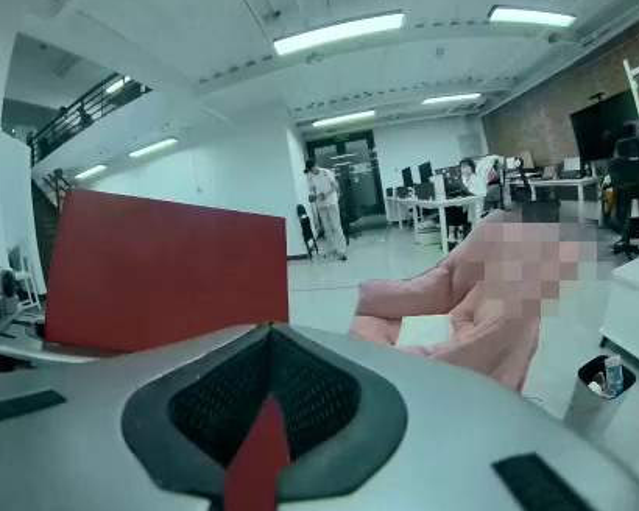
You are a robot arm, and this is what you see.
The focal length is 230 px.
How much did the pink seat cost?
The photo doesn't show its price, so I can't tell.
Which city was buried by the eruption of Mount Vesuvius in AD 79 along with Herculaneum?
Pompeii
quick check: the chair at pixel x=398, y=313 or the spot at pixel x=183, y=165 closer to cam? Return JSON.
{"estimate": "chair at pixel x=398, y=313"}
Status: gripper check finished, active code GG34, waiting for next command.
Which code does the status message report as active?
The active code is GG34.
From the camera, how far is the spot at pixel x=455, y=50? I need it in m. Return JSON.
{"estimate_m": 2.49}
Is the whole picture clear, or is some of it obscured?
Most of it is visible, but a patch over the pink seat is pixelated.
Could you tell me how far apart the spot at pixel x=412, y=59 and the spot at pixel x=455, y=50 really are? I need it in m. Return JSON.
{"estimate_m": 0.68}
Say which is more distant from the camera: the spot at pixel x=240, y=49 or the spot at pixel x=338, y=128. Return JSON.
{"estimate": "spot at pixel x=338, y=128"}
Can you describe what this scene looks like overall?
This is a wide view of a bright indoor workspace with white walls, desks and monitors. Two people are in the background, one standing and one at a desk. Closer to the camera there is a red panel, a soft pink armchair-like seat and part of a grey device.
